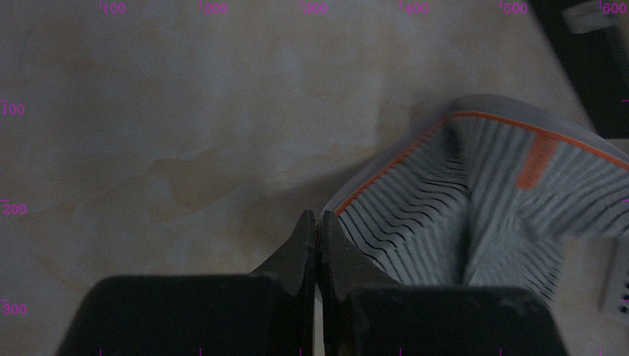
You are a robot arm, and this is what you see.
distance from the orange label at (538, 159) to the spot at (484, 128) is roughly 3.0cm
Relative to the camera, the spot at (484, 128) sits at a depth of 17.5cm.
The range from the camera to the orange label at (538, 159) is 16.2cm.
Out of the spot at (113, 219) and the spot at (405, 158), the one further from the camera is the spot at (405, 158).
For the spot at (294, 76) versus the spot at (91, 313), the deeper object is the spot at (294, 76).
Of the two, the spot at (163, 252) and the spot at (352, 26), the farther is the spot at (352, 26).
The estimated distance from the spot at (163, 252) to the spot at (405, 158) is 13.7cm.
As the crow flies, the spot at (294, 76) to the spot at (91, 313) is 15.9cm.
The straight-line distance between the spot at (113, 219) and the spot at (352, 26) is 16.3cm.
